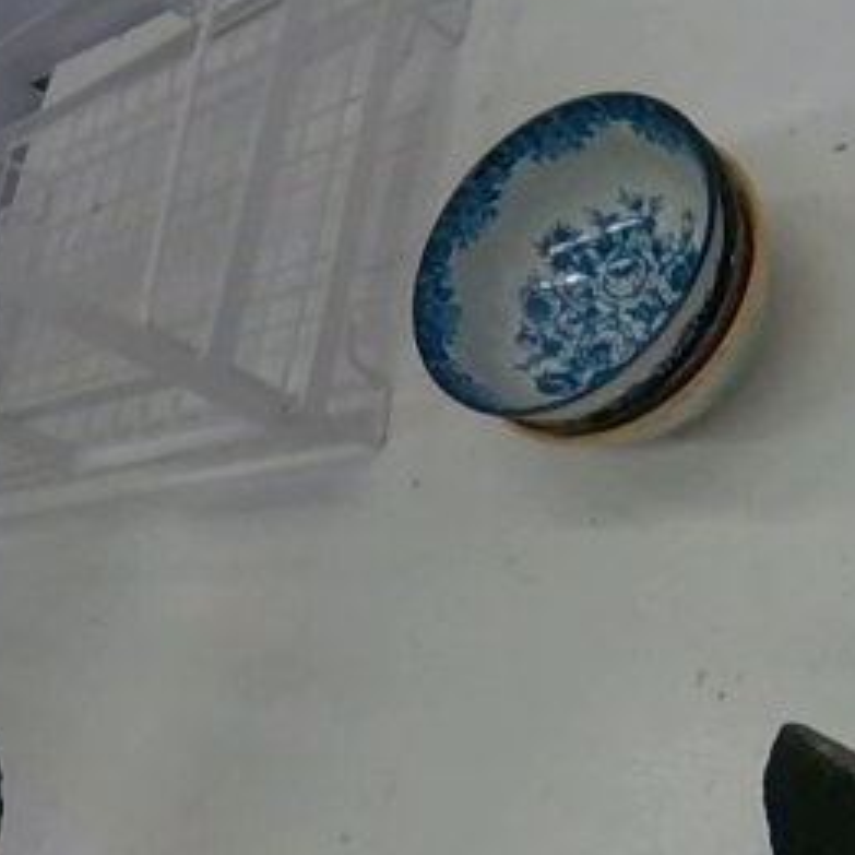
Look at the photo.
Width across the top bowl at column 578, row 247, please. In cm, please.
11.7

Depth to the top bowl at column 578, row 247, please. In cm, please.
47.8

